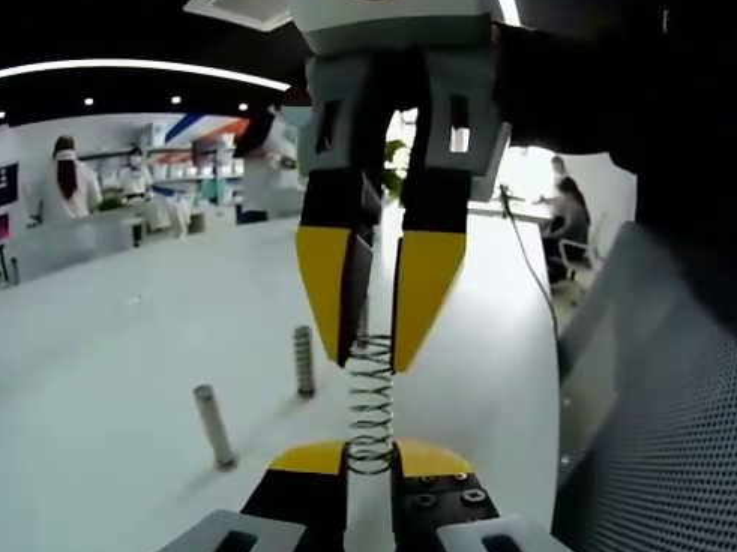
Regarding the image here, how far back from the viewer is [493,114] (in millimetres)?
100

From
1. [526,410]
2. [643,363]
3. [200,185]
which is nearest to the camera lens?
[643,363]

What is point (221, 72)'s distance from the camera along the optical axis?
3199mm

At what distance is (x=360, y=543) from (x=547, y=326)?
1.145 feet

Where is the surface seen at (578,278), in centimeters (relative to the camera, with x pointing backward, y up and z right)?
(-298.1, 0.2, 232.7)

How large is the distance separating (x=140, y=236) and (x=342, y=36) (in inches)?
118.40

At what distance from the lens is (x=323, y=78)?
0.120 metres

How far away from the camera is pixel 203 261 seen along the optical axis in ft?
2.251

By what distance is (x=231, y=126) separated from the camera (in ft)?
14.761

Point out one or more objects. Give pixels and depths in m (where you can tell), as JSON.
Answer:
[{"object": "spring", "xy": [371, 407]}, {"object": "sprung pin", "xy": [303, 362], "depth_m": 0.227}, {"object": "bare pin", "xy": [213, 426], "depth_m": 0.148}]

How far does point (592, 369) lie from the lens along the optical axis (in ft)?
0.778

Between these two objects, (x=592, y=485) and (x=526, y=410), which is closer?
(x=592, y=485)

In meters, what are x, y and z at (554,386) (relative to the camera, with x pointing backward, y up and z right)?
(-0.240, -0.098, 0.168)

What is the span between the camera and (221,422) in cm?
15.2

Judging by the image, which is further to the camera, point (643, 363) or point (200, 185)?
point (200, 185)

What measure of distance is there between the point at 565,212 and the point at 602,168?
4.201ft

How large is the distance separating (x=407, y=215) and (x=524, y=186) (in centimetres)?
429.0

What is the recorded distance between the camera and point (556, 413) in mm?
205
